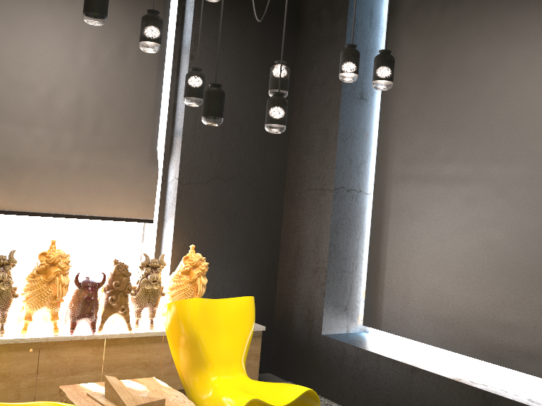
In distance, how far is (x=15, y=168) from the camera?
15.2ft

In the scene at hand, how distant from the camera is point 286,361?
5.63 m

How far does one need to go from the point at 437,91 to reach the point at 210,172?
1.98 meters

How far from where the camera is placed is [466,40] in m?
4.80

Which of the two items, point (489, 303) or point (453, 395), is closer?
point (453, 395)

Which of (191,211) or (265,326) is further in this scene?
(265,326)

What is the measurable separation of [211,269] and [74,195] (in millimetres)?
1311

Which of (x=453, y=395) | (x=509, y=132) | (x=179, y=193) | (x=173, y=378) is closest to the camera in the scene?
(x=453, y=395)

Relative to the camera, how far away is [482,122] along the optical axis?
15.2 ft

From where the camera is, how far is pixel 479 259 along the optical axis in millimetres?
4582

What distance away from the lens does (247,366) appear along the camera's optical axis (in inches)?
205

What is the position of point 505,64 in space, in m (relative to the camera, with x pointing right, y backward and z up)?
(1.68, -4.50, 1.00)

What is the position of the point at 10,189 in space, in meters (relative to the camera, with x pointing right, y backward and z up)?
(-1.93, -4.64, 0.10)

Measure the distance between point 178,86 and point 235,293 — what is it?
187cm

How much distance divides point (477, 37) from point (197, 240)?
276cm

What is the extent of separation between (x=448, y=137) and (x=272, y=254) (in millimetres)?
1913

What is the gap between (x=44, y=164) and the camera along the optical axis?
15.6 ft

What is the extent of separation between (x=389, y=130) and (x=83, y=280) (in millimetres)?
2796

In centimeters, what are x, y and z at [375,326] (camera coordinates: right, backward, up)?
(89, -537, -104)

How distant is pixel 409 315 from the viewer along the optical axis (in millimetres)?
5076

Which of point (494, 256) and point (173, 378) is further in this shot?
point (173, 378)

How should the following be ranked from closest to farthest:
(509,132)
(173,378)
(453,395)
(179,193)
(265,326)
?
(453,395) → (509,132) → (173,378) → (179,193) → (265,326)

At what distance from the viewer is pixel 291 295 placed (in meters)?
5.64
